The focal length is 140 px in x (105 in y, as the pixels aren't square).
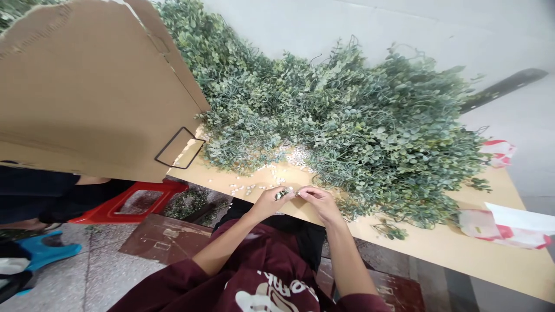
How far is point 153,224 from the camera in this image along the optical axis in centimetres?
54.5

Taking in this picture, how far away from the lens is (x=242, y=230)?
325 mm

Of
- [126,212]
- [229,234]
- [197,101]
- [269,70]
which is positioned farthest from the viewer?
[126,212]

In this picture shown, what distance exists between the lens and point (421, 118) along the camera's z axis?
0.33 metres

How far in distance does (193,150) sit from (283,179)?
1.093ft

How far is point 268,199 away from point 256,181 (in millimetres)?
102

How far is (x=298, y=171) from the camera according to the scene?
45.5 centimetres

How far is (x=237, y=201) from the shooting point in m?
0.56

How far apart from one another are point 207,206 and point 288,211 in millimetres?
891

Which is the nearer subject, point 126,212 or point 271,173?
point 271,173

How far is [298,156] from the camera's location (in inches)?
18.91

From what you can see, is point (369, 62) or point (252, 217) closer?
point (252, 217)

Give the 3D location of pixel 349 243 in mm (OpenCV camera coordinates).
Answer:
(181, 266, 318)

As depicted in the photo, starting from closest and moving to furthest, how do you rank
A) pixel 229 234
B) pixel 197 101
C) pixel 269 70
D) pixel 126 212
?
1. pixel 229 234
2. pixel 197 101
3. pixel 269 70
4. pixel 126 212

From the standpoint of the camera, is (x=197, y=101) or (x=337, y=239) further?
(x=197, y=101)

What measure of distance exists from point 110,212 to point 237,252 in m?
0.80

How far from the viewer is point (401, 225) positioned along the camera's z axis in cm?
38.8

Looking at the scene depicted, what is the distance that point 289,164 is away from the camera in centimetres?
46.7

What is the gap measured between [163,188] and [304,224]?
35.71 inches

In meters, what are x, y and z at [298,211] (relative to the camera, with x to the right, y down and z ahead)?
(0.079, 0.212, 0.394)

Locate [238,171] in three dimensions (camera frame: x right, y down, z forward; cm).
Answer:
(-10.5, 6.4, 43.5)

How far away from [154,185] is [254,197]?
763mm

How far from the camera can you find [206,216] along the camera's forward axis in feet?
3.31
